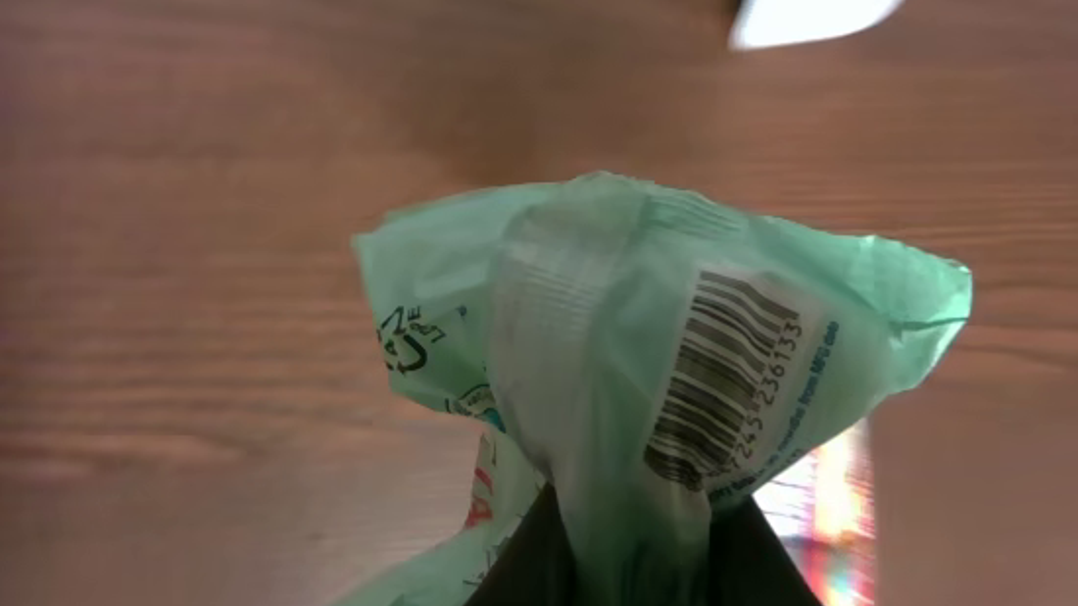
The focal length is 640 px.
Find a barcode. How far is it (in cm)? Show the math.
Pixel: (726, 377)
Edges: (693, 490), (755, 283)
Size in the image = sqrt((755 - 693)^2 + (490 - 283)^2) = 216 px
Actual size ≈ 2.6 cm
Distance = focal length * actual size / size in the image = 640 * 2.6 / 216 = 7.7 cm
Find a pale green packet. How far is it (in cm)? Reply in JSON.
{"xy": [669, 334], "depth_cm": 7.8}
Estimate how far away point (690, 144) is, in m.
0.345
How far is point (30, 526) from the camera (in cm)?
27.2
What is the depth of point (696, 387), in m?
0.078
